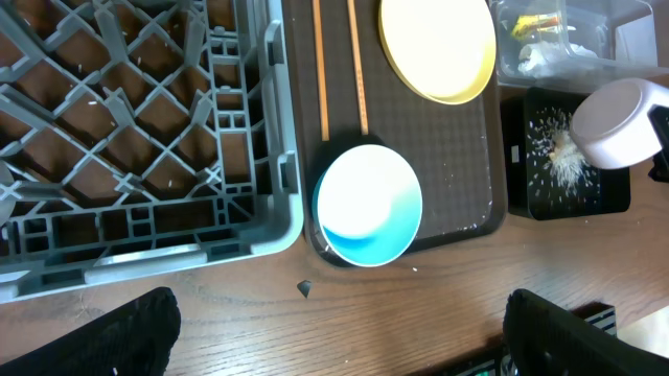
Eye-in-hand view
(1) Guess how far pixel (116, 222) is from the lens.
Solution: Approximately 270 mm.
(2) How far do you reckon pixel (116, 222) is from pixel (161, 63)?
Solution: 141 mm or so.
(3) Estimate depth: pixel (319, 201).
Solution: 331 mm, roughly.
